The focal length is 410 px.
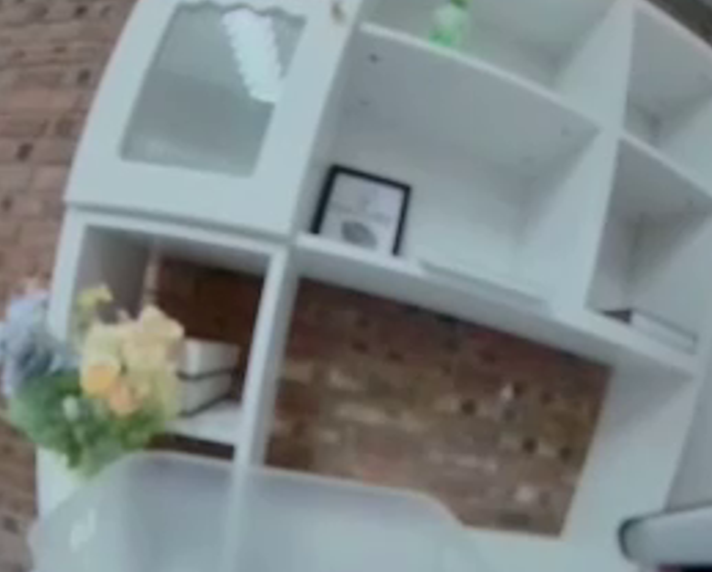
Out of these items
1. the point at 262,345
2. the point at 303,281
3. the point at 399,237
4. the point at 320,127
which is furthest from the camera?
the point at 303,281

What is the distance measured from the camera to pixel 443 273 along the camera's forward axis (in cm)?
54.7

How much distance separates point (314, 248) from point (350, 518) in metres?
0.338

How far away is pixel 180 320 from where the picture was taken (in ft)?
2.696

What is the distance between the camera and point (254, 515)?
0.428 metres

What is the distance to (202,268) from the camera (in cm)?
83.7

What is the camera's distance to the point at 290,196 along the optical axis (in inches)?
20.98

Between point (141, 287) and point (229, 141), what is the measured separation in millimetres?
333

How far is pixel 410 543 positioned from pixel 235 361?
0.499m

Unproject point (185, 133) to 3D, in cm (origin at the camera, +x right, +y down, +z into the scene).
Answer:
(-21.7, -20.5, 55.4)

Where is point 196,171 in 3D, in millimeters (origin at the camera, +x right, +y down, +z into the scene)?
(-195, -147, 535)

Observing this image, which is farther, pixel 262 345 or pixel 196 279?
pixel 196 279

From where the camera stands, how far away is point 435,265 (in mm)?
538

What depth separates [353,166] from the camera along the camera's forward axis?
81.6cm

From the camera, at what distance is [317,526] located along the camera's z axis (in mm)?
432

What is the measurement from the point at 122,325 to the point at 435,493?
69.2cm

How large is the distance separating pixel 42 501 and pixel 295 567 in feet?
1.238

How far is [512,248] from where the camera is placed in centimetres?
82.1

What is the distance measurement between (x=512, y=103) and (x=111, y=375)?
662 millimetres

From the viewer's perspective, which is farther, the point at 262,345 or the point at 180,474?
the point at 262,345

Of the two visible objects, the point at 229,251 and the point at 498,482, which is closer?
the point at 229,251

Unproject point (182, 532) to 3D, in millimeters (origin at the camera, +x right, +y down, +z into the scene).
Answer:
(-215, 271, 414)

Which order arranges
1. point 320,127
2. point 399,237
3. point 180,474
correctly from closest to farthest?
point 180,474
point 320,127
point 399,237
